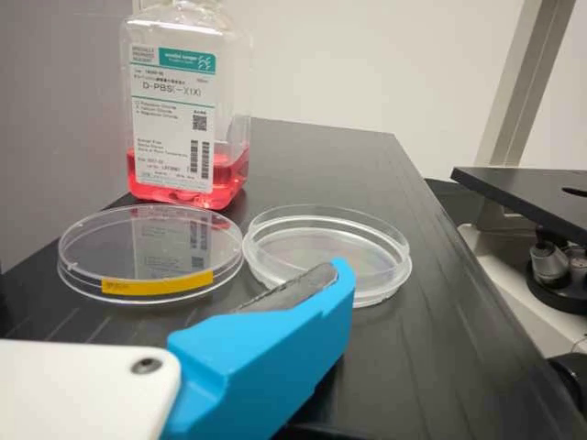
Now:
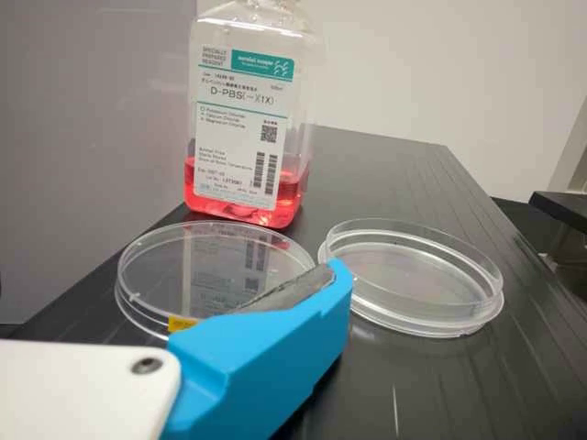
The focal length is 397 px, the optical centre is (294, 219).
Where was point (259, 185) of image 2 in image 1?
[195, 170]
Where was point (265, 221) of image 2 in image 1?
[204, 203]
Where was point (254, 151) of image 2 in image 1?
[188, 139]
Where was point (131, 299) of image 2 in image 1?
[69, 268]
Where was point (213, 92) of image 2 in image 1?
[145, 86]
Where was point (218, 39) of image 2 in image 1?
[146, 39]
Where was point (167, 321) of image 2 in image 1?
[100, 283]
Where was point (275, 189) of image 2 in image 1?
[210, 173]
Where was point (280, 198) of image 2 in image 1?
[215, 181]
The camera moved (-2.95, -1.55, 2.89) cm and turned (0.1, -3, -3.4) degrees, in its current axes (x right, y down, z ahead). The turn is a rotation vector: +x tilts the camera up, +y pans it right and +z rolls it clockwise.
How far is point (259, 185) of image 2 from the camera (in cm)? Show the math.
Same point in image 1: (195, 170)
Lens distortion: small
Without the rotation = (195, 170) rotated by (-0.1, 3, 3.4) degrees = (220, 166)
Shift in x = 220 - 259 = -39 px
Pixels from centre = 220 - 294 = -74 px
Depth = (focal length × move right - pixels from centre × move ahead) / shift = (397 × (-2.95) - (-74) × 2.89) / (-39) = (-1171.15 - (-213.86)) / (-39) = -957.29 / (-39) = 24.5 cm
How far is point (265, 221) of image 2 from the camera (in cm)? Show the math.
Same point in image 1: (204, 203)
Lens distortion: small
Without the rotation = (204, 203) rotated by (-0.1, 3, 3.4) degrees = (227, 199)
Shift in x = 227 - 265 = -38 px
Pixels from centre = 227 - 294 = -67 px
Depth = (focal length × move right - pixels from centre × move ahead) / shift = (397 × (-2.95) - (-67) × 2.89) / (-38) = (-1171.15 - (-193.63)) / (-38) = -977.52 / (-38) = 25.7 cm
